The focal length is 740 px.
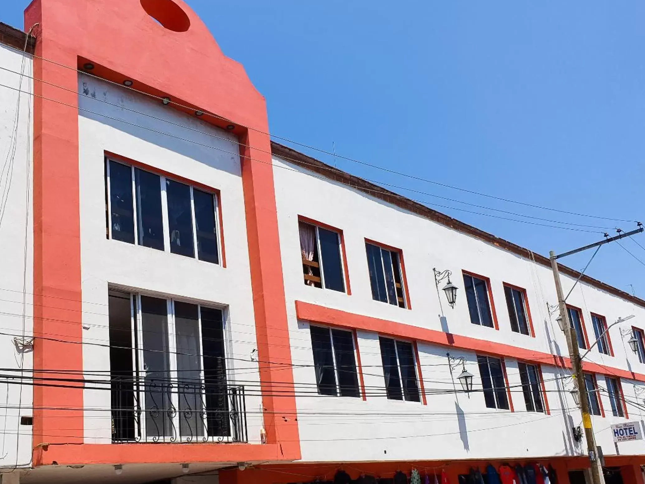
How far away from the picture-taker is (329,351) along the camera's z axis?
1628 centimetres

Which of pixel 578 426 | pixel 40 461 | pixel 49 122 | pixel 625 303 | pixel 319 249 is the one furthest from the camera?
pixel 625 303

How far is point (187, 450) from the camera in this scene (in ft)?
38.8

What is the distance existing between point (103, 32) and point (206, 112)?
8.57 ft

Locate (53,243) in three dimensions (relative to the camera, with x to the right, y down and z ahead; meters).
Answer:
(-4.20, 0.02, 11.35)

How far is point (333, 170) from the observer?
717 inches

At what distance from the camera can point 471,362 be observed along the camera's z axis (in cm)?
2048

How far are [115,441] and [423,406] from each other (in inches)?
336

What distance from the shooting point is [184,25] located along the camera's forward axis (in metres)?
15.7

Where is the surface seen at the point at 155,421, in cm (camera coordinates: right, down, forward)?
(-280, 300, 1219)

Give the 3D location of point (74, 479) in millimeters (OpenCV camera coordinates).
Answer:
(-4499, 4312, 13172)

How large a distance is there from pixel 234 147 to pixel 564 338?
15.4 meters

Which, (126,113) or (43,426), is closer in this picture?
(43,426)

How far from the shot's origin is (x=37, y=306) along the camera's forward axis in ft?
36.0

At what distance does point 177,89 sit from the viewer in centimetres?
1460

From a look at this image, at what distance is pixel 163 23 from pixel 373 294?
26.2 feet

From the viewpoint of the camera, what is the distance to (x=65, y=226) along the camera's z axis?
11639 millimetres

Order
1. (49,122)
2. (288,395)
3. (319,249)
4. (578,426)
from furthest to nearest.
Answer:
(578,426) → (319,249) → (288,395) → (49,122)

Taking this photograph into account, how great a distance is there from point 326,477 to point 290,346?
339cm

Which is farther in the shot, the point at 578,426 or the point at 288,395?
the point at 578,426

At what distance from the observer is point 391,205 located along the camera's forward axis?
19.9 metres

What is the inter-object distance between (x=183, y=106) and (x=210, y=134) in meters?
0.88

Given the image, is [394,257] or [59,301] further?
[394,257]
